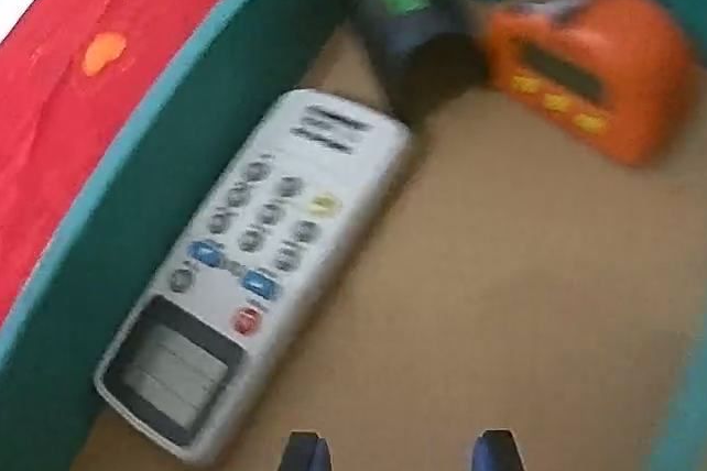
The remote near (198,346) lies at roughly 215 mm from the camera.
